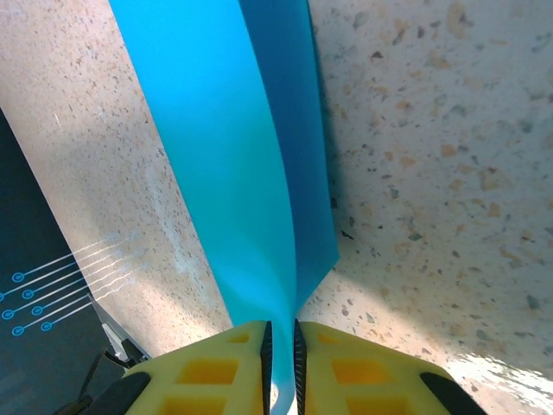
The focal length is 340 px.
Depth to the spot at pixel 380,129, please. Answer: Somewhere near 78mm.
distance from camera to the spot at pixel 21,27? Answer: It's roughly 262mm from the lens.
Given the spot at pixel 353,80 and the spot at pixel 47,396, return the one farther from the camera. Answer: The spot at pixel 47,396.
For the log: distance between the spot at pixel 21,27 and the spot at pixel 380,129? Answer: It comes to 315mm.
